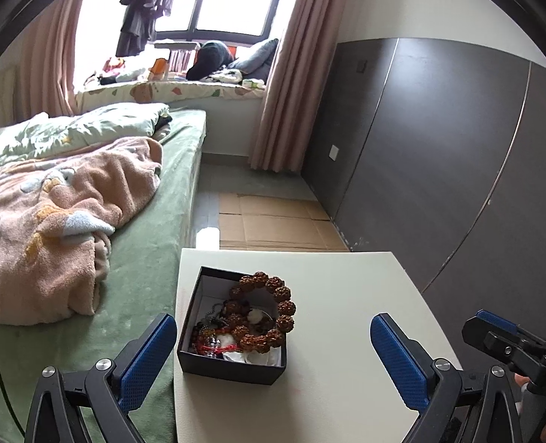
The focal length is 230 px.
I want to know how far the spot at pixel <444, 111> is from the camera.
620 mm
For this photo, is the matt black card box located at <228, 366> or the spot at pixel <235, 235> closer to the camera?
the matt black card box located at <228, 366>
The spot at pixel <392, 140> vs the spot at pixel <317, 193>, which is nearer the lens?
the spot at pixel <392, 140>
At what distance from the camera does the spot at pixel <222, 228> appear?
1144 mm
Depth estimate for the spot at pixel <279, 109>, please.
1462 mm
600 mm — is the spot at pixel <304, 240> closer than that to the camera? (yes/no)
no
